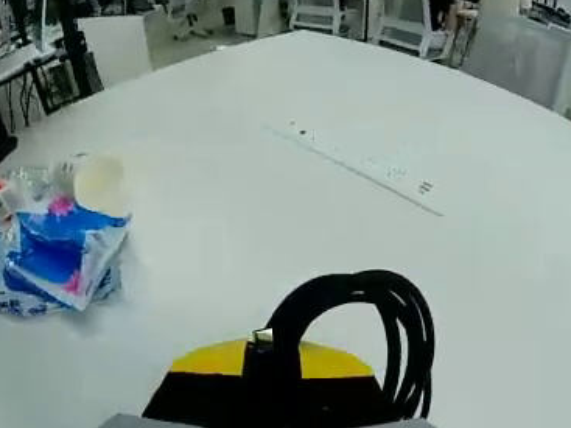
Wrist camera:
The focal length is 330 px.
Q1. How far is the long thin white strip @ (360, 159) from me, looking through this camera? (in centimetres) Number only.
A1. 42.5

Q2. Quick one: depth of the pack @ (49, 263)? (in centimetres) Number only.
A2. 26.0

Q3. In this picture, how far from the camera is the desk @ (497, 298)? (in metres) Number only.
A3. 0.263

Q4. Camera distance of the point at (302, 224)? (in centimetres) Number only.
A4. 34.0

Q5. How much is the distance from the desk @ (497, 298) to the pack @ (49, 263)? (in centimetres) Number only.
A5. 43.6

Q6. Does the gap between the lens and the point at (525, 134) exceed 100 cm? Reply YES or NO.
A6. NO

